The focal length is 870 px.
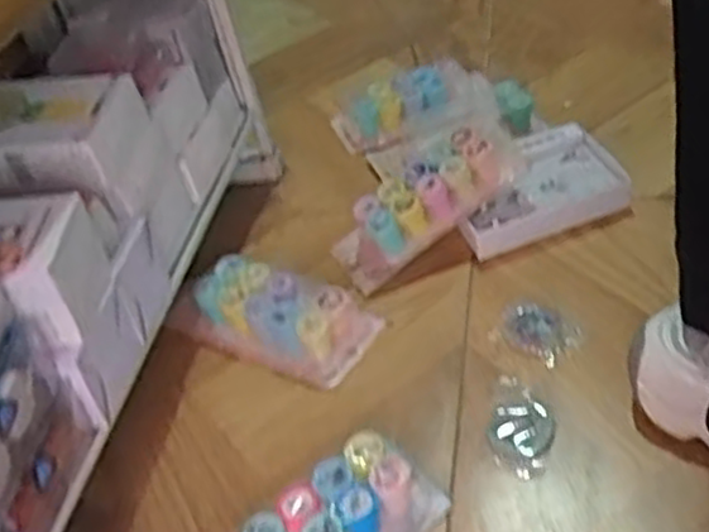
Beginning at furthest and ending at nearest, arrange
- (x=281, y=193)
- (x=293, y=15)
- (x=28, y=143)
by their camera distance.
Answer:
1. (x=293, y=15)
2. (x=281, y=193)
3. (x=28, y=143)

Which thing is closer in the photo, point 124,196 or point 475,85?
point 124,196

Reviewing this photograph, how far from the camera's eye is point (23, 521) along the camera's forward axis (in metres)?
0.513

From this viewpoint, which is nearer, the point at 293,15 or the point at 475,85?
the point at 475,85

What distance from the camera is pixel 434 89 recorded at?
0.892 meters

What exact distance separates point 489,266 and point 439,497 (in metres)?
0.222

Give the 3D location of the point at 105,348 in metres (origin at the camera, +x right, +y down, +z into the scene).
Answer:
(-0.156, 0.051, 0.587)

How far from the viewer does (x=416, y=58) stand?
39.82 inches

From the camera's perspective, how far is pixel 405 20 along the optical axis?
109.3 cm

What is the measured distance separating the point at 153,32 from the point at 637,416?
1.545 ft

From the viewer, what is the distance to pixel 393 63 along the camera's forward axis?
101.0cm

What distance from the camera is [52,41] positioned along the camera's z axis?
757mm

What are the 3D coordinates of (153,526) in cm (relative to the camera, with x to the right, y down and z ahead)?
(-12.8, 16.8, 60.5)

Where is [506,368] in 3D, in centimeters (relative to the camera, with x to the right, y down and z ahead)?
(11.5, 7.7, 65.1)

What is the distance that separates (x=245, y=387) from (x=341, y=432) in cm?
9.4

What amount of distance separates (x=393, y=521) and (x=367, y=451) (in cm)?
4.6

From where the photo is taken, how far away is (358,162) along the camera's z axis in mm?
875

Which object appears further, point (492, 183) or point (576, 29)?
point (576, 29)

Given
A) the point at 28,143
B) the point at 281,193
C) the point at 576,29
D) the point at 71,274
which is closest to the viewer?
the point at 71,274

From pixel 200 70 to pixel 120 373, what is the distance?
0.909 feet

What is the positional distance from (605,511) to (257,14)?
801 millimetres

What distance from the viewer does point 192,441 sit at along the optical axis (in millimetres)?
658

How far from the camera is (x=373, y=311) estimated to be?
72.2cm
